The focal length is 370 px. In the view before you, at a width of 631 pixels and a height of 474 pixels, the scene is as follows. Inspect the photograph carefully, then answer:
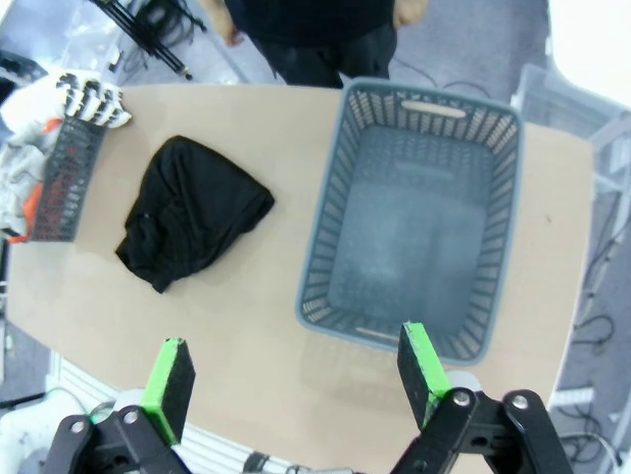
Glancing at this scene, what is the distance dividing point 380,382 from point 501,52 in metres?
1.504

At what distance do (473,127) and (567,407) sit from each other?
136.8 centimetres

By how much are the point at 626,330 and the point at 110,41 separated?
9.753 ft

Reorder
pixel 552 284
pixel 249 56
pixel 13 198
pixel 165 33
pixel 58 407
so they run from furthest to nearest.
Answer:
pixel 165 33, pixel 249 56, pixel 58 407, pixel 13 198, pixel 552 284

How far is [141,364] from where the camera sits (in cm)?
60.0

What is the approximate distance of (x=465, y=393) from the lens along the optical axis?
9.3cm

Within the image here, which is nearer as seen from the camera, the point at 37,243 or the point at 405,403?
the point at 405,403

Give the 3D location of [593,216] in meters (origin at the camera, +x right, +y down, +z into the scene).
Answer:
(1.128, -0.093, 1.206)

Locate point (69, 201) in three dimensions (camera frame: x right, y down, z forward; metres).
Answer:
(-0.489, -0.073, 0.626)

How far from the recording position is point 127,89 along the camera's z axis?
2.194ft

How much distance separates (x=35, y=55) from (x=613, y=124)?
3.484 m

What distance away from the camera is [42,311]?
0.678m

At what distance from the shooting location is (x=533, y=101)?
1200 millimetres

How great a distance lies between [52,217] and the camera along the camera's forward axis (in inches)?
23.13

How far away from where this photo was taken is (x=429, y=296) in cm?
49.7

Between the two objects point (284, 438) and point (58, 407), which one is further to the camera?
point (58, 407)

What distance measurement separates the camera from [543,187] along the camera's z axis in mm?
473

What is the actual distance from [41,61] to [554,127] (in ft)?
10.710

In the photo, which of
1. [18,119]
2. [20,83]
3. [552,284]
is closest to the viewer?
[552,284]

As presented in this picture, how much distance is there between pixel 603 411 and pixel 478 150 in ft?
4.747

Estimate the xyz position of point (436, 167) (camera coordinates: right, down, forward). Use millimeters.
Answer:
(174, -101, 510)

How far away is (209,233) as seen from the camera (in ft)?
1.805

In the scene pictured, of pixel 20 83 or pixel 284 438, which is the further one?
pixel 20 83
